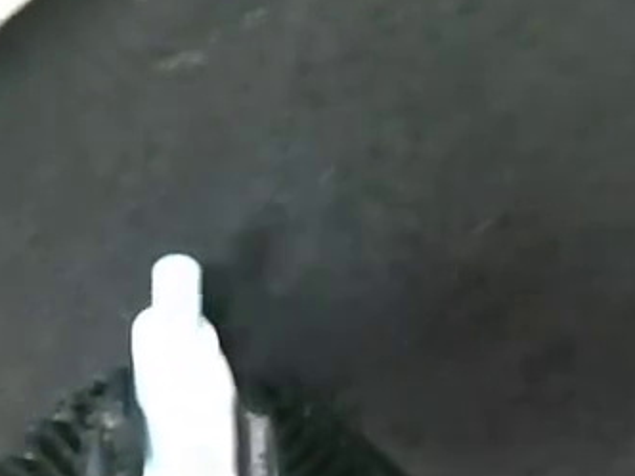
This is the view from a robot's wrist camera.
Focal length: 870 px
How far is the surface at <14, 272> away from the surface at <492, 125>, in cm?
6.7 centimetres
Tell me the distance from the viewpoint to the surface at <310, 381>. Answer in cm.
12.5 centimetres
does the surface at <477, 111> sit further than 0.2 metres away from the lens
no
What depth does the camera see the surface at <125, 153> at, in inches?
4.2 inches
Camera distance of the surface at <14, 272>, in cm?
11.8 centimetres
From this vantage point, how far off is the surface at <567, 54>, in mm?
97 millimetres
